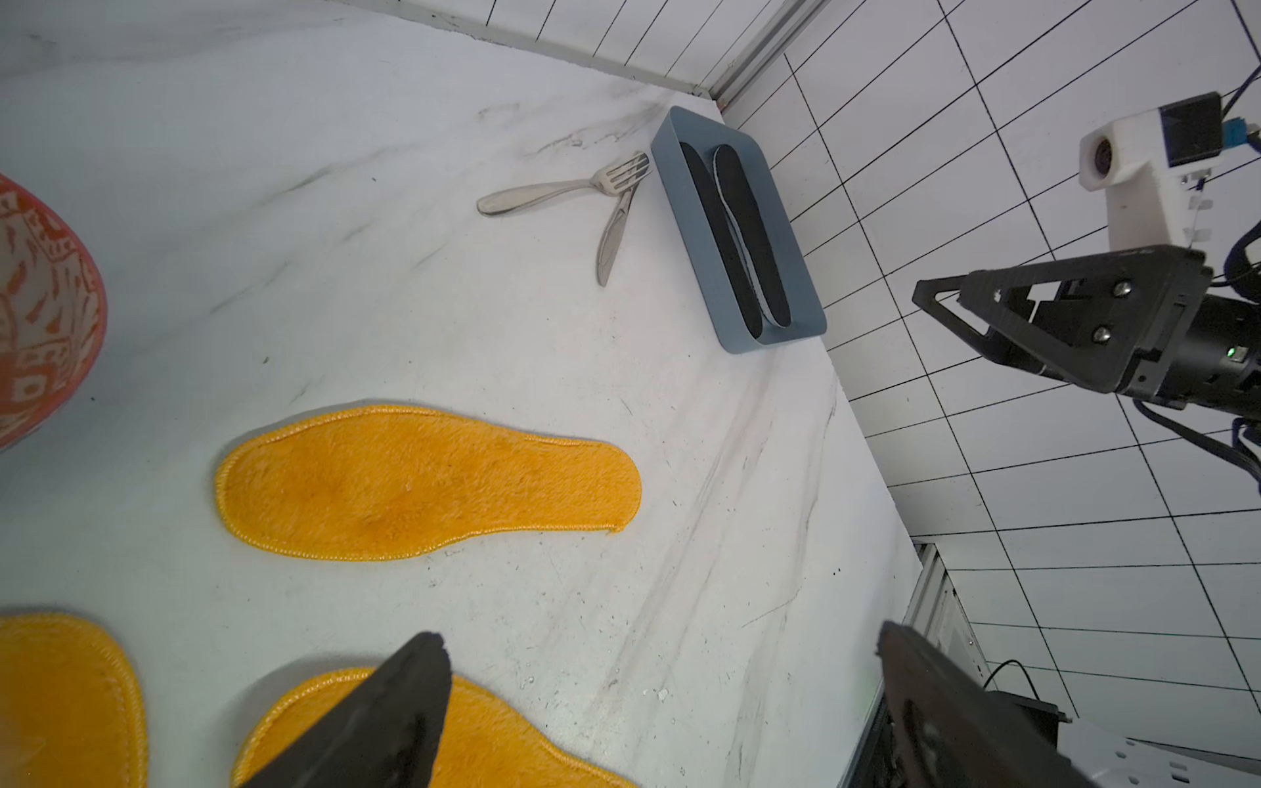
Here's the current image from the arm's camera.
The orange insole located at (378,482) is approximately 7.8 centimetres in width.
